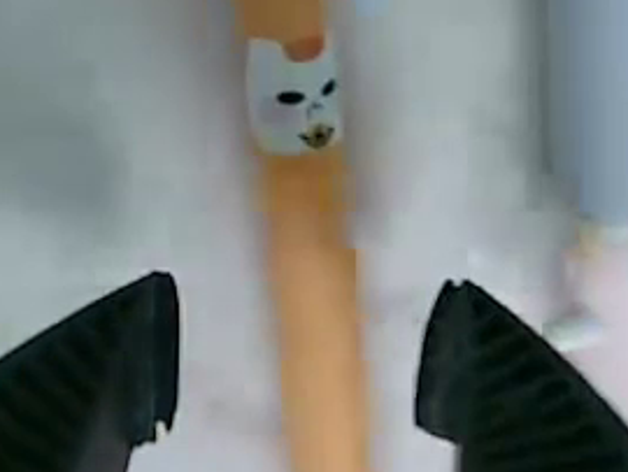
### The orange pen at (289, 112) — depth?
around 129 mm

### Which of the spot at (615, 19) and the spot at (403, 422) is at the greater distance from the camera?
the spot at (403, 422)

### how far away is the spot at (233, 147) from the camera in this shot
around 133 mm

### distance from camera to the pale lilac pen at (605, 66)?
around 134 mm

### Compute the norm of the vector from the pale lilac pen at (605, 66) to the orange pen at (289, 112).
around 40 mm

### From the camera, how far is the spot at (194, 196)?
around 135 mm

